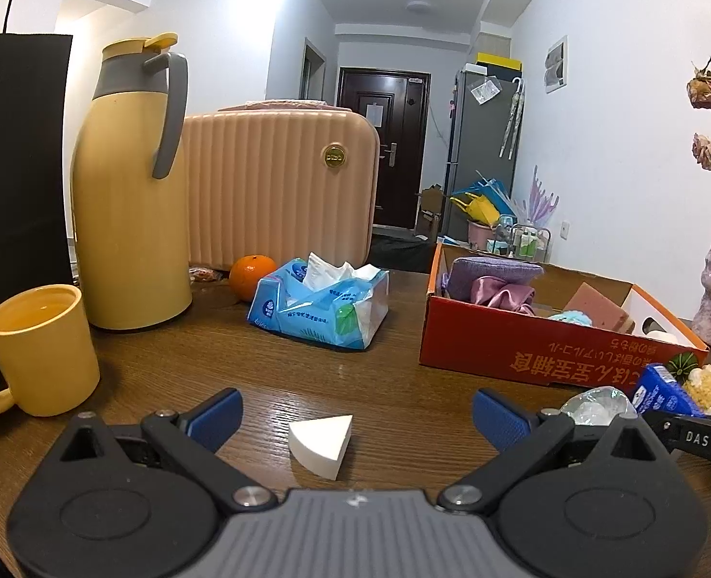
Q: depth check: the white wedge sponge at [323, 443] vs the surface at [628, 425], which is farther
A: The white wedge sponge at [323, 443]
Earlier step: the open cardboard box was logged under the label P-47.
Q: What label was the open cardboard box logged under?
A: The box was logged under the label P-47.
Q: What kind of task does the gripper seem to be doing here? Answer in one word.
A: Grasping
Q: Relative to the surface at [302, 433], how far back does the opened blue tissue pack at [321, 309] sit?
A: 134 millimetres
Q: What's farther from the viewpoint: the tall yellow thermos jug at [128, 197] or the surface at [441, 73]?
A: The surface at [441, 73]
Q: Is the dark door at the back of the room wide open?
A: No, it looks closed.
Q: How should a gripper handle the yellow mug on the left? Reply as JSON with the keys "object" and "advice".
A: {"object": "yellow mug", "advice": "Grip it gently by the handle or sides and keep it upright in case there is liquid inside."}
